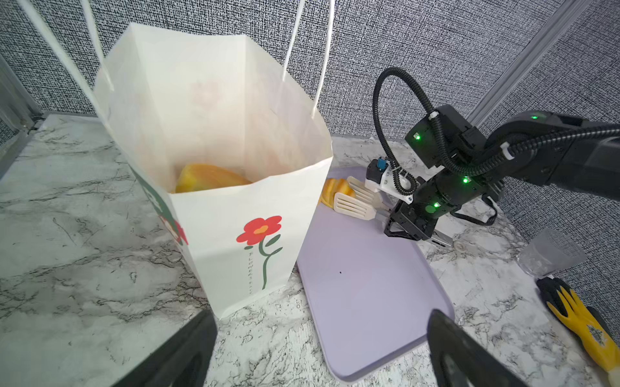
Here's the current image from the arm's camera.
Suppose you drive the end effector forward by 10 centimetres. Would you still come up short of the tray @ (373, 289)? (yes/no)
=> yes
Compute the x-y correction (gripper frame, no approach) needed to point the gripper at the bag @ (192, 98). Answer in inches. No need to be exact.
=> left: 6 inches, then up: 3 inches
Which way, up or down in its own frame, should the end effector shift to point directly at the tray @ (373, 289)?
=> down
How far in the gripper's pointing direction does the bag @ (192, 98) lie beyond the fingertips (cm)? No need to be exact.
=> 22 centimetres
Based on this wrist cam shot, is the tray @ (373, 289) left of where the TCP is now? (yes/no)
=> no
